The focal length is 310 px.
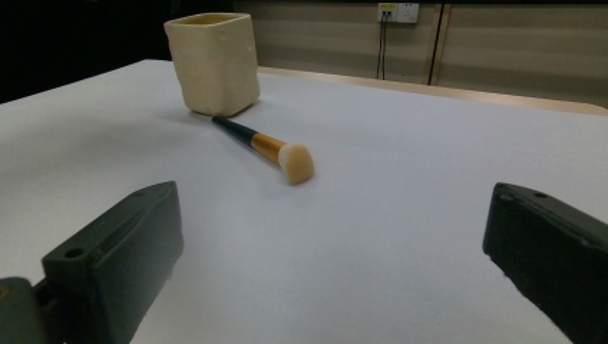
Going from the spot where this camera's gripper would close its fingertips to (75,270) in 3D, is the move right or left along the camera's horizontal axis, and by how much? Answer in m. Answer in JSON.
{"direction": "left", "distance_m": 0.048}

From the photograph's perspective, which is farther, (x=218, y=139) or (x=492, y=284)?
(x=218, y=139)

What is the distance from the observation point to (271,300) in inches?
6.98

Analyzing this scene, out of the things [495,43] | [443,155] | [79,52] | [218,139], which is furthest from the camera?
[495,43]

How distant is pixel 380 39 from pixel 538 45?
0.613 meters

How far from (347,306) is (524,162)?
0.721 ft

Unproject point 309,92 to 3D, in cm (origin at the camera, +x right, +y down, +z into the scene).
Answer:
(0.8, -11.4, 45.1)

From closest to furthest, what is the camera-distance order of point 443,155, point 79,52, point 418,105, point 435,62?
point 443,155
point 418,105
point 79,52
point 435,62

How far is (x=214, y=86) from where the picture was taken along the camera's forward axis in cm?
35.9

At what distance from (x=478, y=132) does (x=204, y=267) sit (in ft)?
0.975

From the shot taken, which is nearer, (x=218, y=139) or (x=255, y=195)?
(x=255, y=195)

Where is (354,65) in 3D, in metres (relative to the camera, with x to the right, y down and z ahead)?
(0.254, -0.526, 1.540)

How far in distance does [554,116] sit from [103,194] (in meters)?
0.471

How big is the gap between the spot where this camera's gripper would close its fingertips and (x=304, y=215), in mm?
126

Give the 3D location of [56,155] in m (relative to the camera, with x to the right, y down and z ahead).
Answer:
(-0.264, -0.017, 0.331)

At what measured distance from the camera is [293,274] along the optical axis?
191mm

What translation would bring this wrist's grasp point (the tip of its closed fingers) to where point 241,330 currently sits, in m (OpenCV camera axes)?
(-0.041, 0.077, 0.051)

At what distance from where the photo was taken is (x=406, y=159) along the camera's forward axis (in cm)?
29.1

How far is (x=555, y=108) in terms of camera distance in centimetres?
40.9

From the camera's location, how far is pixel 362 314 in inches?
6.59

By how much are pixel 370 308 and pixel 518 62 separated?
146.7 cm

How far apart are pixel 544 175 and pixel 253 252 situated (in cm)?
24.8

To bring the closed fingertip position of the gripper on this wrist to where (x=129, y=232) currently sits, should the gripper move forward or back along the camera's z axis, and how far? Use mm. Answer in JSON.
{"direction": "back", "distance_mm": 49}

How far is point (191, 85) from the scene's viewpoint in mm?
374

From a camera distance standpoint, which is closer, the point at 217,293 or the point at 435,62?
the point at 217,293

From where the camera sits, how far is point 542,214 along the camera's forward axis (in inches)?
2.86

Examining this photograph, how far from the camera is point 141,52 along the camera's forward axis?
1113mm
